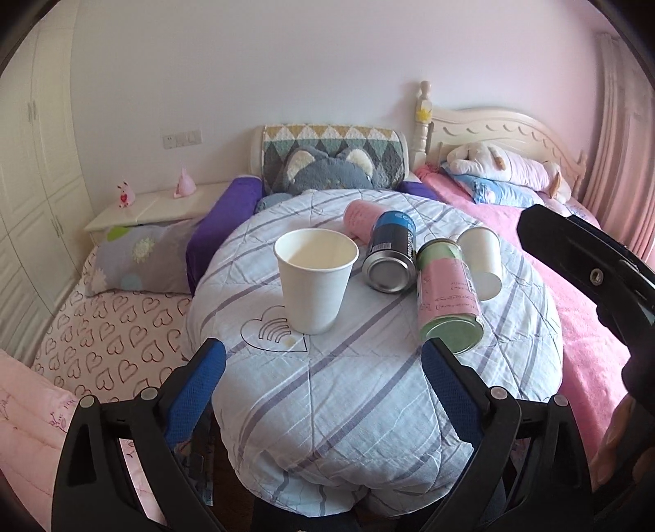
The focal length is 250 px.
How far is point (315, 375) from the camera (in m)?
0.22
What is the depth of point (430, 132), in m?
1.16
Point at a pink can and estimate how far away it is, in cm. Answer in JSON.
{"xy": [360, 217], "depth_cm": 37.5}
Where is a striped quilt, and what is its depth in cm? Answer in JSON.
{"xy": [333, 420], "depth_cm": 18.3}
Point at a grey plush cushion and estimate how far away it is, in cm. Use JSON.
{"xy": [142, 257], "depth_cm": 86.5}
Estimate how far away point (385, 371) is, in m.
0.22
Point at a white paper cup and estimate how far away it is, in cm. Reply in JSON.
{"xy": [315, 259], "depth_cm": 25.4}
